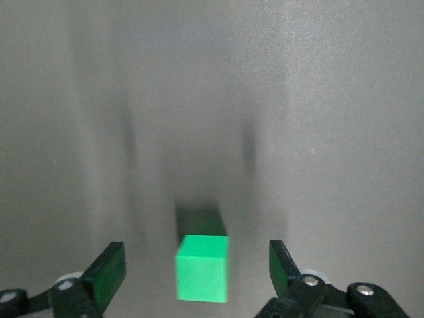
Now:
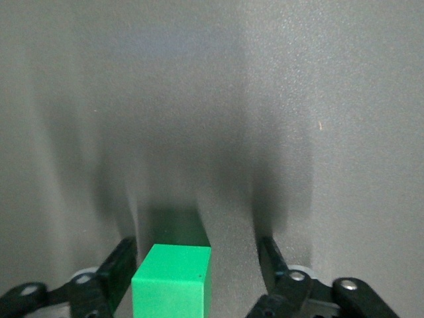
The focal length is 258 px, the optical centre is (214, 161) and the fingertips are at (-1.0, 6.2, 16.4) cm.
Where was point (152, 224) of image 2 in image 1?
[181, 220]
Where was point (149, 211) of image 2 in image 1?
[178, 209]
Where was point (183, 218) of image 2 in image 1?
[205, 214]
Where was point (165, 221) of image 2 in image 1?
[191, 217]
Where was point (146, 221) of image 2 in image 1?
[177, 217]
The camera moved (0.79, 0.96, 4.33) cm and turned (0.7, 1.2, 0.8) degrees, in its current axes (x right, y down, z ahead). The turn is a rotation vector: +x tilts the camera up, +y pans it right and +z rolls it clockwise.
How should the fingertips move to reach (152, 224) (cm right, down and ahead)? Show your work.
In image 1: (181, 220)
Lens distortion: small
Corrected for the turn = (181, 220) rotated by (-0.7, -1.2, -0.8) degrees = (176, 224)
Parallax in x = 176 - 152 = 24 px
Pixels from centre = 176 - 214 = -38 px
Depth = (focal length * move right - pixels from centre * move ahead) / parallax = (258 * 0.79 - (-38) * 4.33) / 24 = (203.82 - (-164.54)) / 24 = 368.36 / 24 = 15.3 cm
Right of the camera = (x - centre x) * depth / focal length = (152 - 214) * 15.3 / 258 = -3.7 cm
Down from the camera = (y - centre y) * depth / focal length = (224 - 161) * 15.3 / 258 = 3.7 cm
Offset = (right, down, depth) - fingertips = (-3.7, 3.7, 15.3) - (-1.0, 6.2, 16.4) = (-2.7, -2.5, -1.1) cm
Is that point where the fingertips would close? no
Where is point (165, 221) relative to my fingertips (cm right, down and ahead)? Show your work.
In image 1: (191, 217)
Lens distortion: small
Corrected for the turn = (191, 217) rotated by (-0.7, -1.2, -0.8) degrees = (186, 221)
Parallax in x = 186 - 165 = 21 px
Pixels from centre = 186 - 214 = -28 px
Depth = (focal length * move right - pixels from centre * move ahead) / parallax = (258 * 0.79 - (-28) * 4.33) / 21 = (203.82 - (-121.24)) / 21 = 325.06 / 21 = 15.5 cm
Right of the camera = (x - centre x) * depth / focal length = (165 - 214) * 15.5 / 258 = -2.9 cm
Down from the camera = (y - centre y) * depth / focal length = (221 - 161) * 15.5 / 258 = 3.6 cm
Offset = (right, down, depth) - fingertips = (-2.9, 3.6, 15.5) - (-1.0, 6.2, 16.4) = (-1.9, -2.6, -0.9) cm
Is that point where the fingertips would close? no
